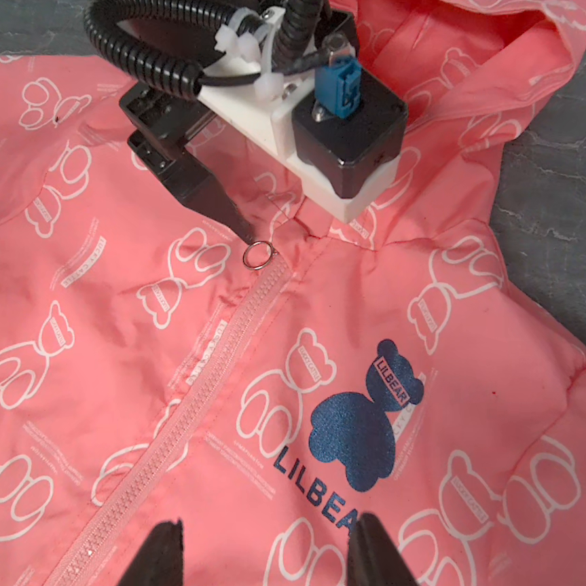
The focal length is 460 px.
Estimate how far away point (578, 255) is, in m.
0.271
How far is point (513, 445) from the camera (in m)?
0.212
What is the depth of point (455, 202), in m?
0.265
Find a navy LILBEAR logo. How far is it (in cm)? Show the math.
Pixel: (352, 436)
Edge pixels: (334, 459), (416, 377)
Apparent size = sqrt((416 - 334)^2 + (459 - 377)^2) = 116 px
Physical size ≈ 5.8 cm
Depth = focal length * physical size / apparent size = 460 * 5.8 / 116 = 23.0 cm
